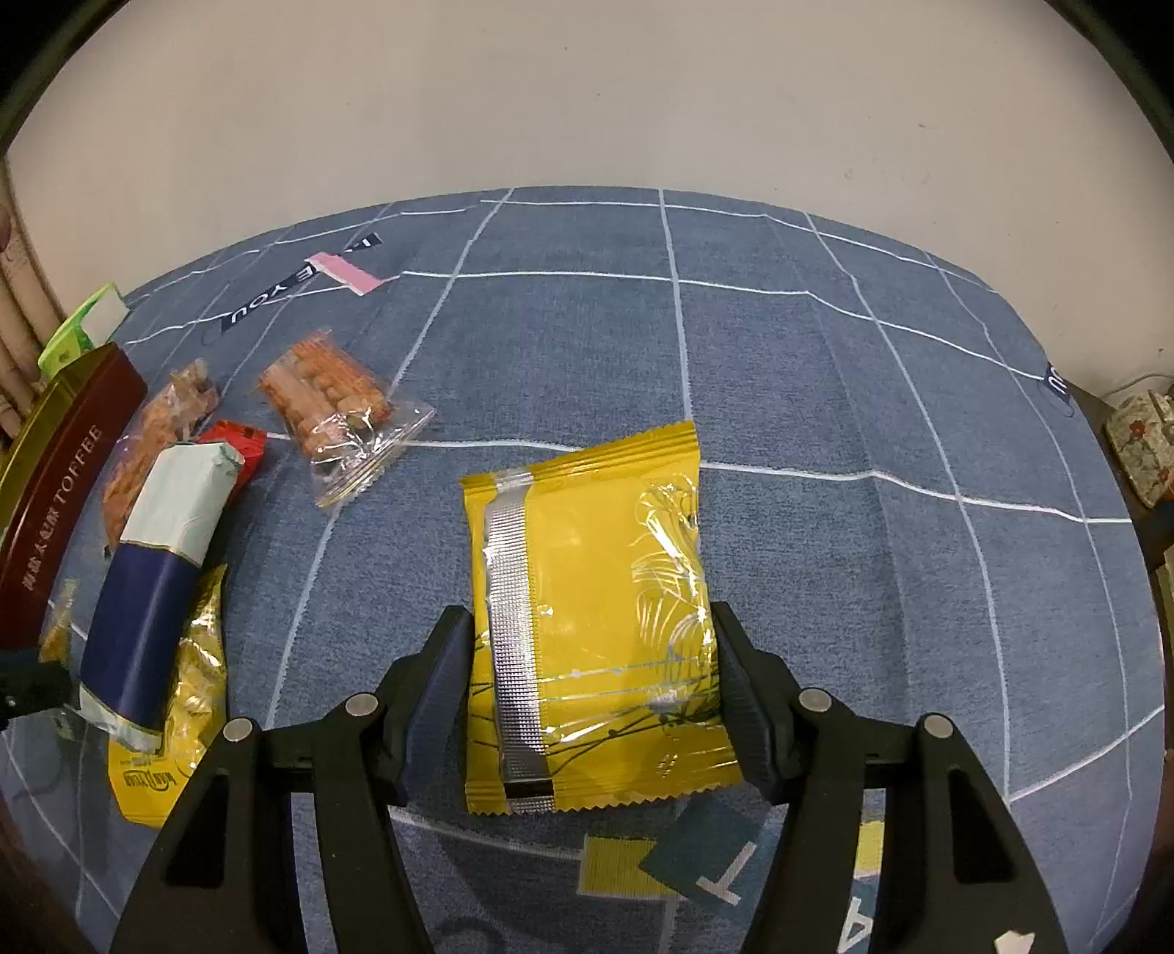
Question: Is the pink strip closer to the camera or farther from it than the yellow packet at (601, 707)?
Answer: farther

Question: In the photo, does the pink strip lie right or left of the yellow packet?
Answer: left

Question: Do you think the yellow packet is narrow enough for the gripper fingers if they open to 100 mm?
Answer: Yes

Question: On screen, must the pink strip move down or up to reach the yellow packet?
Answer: down

